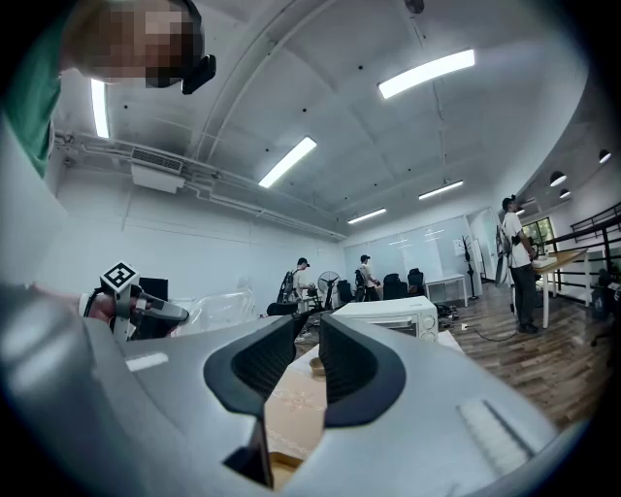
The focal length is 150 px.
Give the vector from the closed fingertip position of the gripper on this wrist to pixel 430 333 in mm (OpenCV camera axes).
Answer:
(453, 270, 278)

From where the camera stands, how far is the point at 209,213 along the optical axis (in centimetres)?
292.0

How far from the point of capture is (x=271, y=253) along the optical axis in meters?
3.784

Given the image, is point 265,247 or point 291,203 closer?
point 265,247

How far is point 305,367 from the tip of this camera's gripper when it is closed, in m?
0.731

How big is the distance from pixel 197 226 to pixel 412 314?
3559mm

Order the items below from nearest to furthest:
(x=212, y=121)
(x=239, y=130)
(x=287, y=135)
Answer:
(x=212, y=121) → (x=239, y=130) → (x=287, y=135)

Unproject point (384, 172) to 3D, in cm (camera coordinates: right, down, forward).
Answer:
(223.0, -204.0, 363.9)

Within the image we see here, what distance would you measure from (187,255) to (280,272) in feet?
7.309

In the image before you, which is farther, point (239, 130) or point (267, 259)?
point (267, 259)

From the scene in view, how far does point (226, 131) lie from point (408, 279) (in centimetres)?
566.1

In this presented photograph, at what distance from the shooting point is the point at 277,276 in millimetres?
3713

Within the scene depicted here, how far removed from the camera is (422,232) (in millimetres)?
3957

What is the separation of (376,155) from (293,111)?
7.345ft

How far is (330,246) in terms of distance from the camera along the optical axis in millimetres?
5661

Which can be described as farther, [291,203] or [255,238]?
[291,203]

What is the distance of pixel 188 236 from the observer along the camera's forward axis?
251.2 cm

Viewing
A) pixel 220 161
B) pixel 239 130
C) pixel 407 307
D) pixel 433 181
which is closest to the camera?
pixel 407 307

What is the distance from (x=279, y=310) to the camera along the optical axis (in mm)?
1203

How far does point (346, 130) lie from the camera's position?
239.4cm

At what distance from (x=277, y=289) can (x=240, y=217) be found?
2.030m

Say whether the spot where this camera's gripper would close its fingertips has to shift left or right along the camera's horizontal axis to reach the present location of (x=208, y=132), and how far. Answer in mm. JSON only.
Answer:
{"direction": "left", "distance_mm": 1656}

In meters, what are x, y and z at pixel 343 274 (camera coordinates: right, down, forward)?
(1.532, 1.238, 5.798)

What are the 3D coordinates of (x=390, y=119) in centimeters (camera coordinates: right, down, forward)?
(163.1, -240.5, 209.5)

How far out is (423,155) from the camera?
9.521ft

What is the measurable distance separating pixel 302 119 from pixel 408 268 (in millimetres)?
4881

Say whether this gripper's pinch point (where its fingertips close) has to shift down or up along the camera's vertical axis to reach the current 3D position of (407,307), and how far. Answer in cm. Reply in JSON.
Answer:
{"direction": "down", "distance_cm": 20.6}
